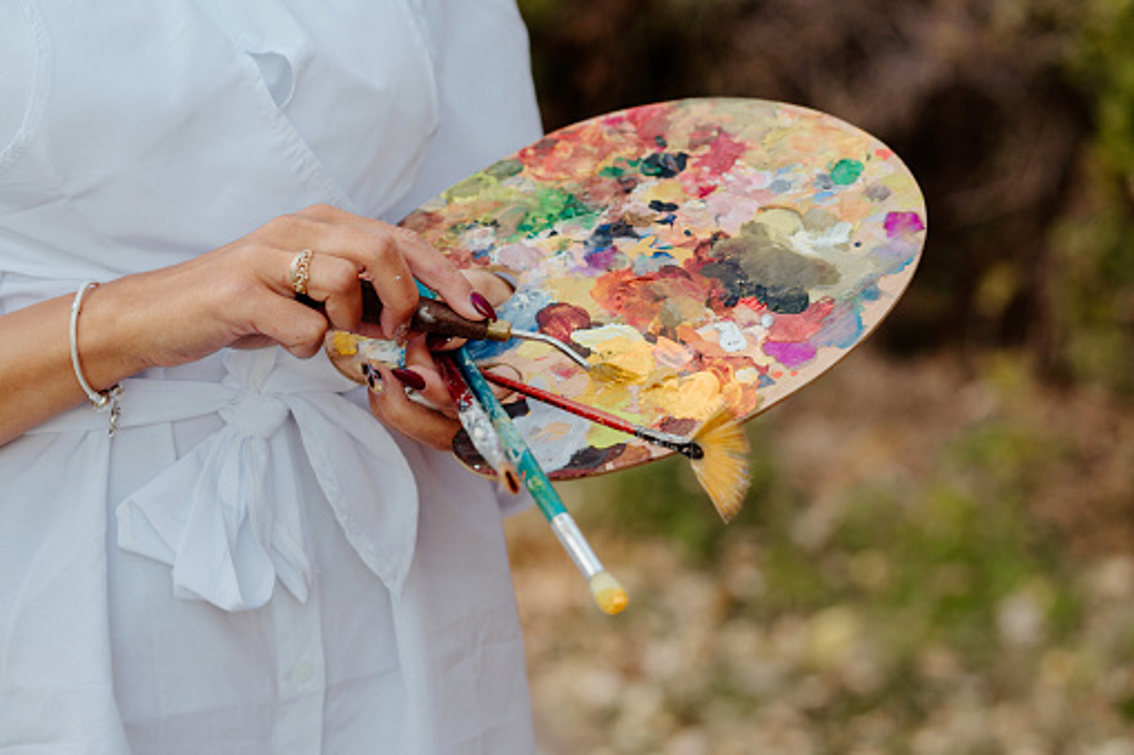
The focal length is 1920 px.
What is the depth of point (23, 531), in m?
0.869
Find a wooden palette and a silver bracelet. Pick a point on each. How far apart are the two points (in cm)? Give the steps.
Wooden palette: pixel (680, 263), depth ≈ 91.3 cm
Silver bracelet: pixel (94, 395), depth ≈ 84.8 cm
Offset in the image plane ≈ 26.9 cm
Depth offset = 91.3 − 84.8 = 6.5 cm
Total distance = √(offset in the image plane² + depth offset²) = √(26.9² + 6.5²) = 27.7 cm
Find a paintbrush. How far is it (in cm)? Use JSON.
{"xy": [542, 491], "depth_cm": 74.2}
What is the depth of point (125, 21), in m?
0.849
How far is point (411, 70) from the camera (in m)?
0.914
